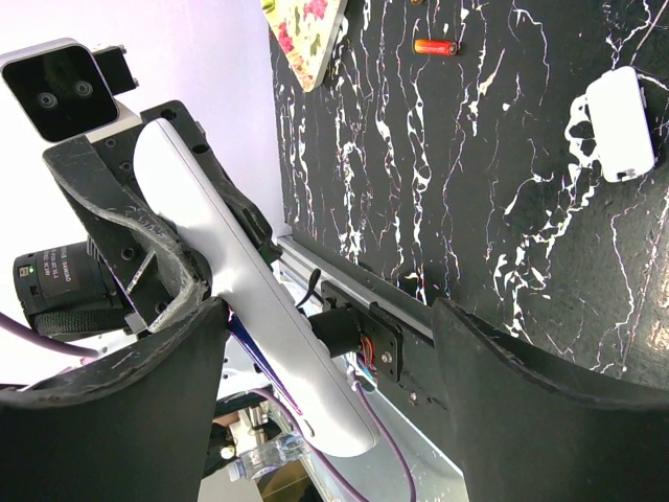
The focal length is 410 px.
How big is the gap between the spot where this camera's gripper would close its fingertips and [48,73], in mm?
187

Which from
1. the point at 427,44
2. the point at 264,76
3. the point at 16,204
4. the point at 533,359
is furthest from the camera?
the point at 264,76

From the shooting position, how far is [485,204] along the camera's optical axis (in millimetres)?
333

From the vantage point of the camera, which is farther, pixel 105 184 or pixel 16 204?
pixel 16 204

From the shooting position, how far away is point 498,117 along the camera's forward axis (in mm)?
304

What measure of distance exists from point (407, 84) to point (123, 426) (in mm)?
382

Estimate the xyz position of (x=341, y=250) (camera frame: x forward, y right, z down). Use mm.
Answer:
(580, 4, -7)

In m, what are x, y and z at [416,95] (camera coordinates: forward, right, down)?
(0.379, 0.072, -0.148)

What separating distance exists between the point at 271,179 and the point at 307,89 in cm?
24.2

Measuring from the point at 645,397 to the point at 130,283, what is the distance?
0.625 feet

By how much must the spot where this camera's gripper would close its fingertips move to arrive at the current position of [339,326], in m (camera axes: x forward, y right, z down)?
(0.388, 0.003, 0.074)

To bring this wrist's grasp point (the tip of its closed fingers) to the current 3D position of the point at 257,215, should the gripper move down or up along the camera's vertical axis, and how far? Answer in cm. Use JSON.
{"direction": "up", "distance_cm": 3.3}

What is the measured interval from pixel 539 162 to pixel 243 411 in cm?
137.5

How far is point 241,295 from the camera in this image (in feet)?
0.464

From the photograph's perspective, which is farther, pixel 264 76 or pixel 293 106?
pixel 264 76

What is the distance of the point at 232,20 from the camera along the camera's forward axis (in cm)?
64.4

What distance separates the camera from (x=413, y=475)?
0.524 m

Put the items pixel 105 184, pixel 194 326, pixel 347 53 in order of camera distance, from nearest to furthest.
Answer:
1. pixel 194 326
2. pixel 105 184
3. pixel 347 53

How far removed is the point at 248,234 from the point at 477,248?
10.09 inches

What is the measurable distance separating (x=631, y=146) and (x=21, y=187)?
723 mm

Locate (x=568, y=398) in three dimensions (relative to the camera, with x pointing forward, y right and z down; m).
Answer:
(0.063, 0.036, 0.022)

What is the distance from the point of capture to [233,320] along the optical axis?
146mm

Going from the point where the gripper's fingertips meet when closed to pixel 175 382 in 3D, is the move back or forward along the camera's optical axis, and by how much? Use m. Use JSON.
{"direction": "back", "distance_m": 0.053}

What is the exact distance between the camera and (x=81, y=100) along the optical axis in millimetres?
214

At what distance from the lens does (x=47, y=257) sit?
0.829 ft

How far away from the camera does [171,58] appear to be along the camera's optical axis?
2.043 ft

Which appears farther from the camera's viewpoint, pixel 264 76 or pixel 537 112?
pixel 264 76
